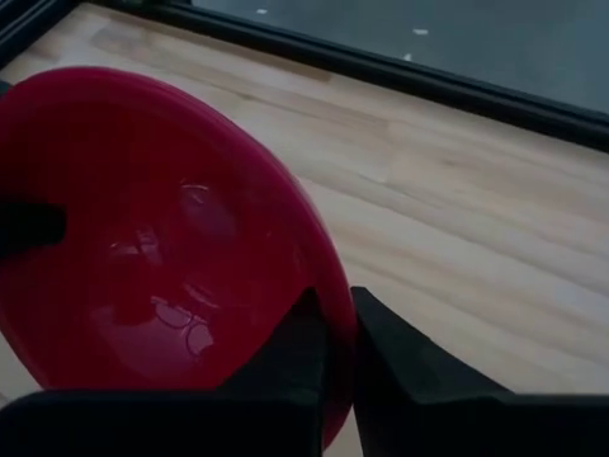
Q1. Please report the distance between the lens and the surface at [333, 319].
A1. Approx. 8.6 centimeters.

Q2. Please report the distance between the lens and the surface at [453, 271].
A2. Approx. 31.1 centimeters.

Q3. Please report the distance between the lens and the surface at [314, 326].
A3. Approx. 7.9 centimeters.

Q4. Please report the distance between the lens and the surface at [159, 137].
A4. Approx. 11.3 centimeters.

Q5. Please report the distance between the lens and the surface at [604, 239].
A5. Approx. 31.5 centimeters.

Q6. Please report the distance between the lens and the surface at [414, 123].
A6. Approx. 38.7 centimeters.

